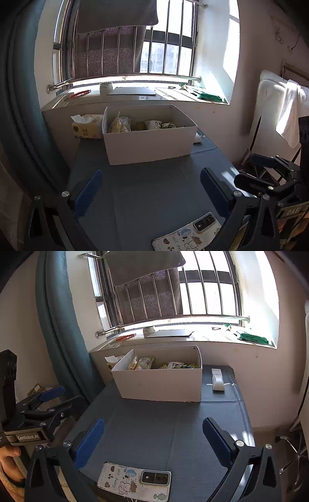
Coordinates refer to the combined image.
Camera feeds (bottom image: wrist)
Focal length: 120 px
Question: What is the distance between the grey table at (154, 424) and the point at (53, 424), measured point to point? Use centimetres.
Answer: 27.1 centimetres

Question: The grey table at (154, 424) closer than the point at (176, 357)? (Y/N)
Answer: Y

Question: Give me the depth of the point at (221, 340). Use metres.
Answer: 0.468 metres

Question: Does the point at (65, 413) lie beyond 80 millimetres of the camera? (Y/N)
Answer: Y

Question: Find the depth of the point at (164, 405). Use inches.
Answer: 14.9 inches

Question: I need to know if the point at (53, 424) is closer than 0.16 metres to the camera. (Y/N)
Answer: Y

